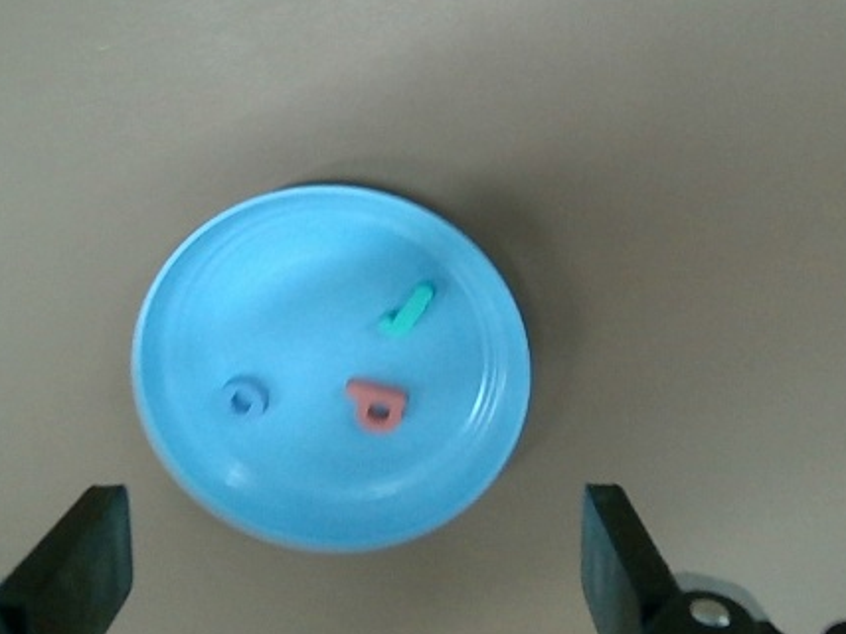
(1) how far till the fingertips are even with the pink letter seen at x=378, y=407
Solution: Measured along the approach axis, the fingertips are short of the pink letter seen at x=378, y=407 by 23.3 cm.
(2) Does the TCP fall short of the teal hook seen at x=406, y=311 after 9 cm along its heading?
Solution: yes
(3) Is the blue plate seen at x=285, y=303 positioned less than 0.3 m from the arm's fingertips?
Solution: yes
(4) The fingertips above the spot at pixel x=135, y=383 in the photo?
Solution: No.
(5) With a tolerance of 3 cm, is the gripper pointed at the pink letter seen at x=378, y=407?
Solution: no
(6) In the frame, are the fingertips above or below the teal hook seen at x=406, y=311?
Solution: The fingertips appear below the teal hook seen at x=406, y=311 in the frame.
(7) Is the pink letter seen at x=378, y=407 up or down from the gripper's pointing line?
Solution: For pointing at the pink letter seen at x=378, y=407, the required vertical shift in the gripper frame is down.
